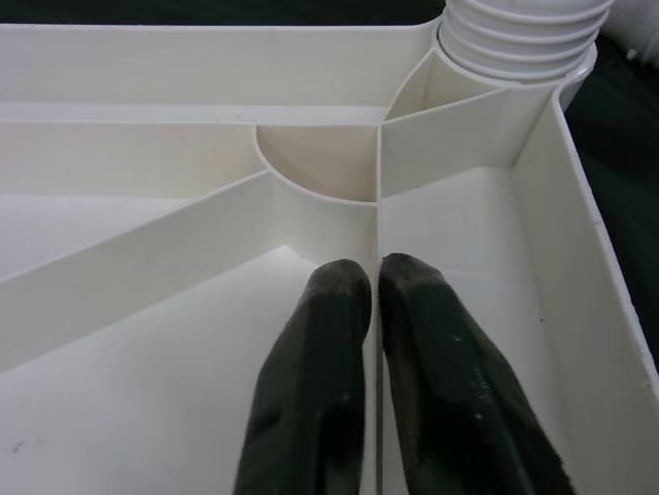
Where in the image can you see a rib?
(378, 221)

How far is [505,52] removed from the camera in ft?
0.468

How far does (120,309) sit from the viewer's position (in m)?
0.147

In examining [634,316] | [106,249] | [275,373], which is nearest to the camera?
[275,373]

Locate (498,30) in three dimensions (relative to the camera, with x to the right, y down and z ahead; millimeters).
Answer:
(54, -69, 134)

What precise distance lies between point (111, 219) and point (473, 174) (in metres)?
0.152

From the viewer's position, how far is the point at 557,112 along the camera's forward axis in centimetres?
14.2

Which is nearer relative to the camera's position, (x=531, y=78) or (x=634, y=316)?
(x=634, y=316)

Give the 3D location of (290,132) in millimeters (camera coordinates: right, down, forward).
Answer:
(-15, -40, 150)

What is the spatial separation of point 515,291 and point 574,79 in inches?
3.14

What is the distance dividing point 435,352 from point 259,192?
0.308 feet

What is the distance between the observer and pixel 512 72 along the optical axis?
14.8cm

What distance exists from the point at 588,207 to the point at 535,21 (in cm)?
6.0

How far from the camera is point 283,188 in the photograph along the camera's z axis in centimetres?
14.0

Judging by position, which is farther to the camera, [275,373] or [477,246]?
[477,246]

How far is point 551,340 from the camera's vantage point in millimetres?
128

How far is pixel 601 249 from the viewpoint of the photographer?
0.105 metres

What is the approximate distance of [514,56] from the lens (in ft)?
0.470
